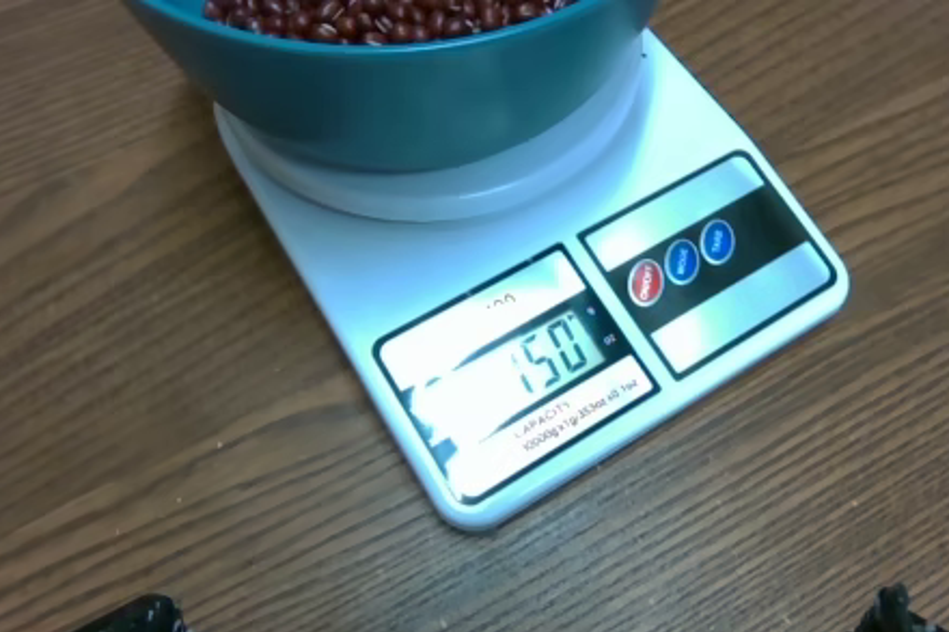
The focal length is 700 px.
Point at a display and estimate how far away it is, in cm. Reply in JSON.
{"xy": [527, 354], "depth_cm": 20.8}
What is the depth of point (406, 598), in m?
0.199
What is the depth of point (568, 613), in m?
0.199
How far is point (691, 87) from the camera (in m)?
0.242
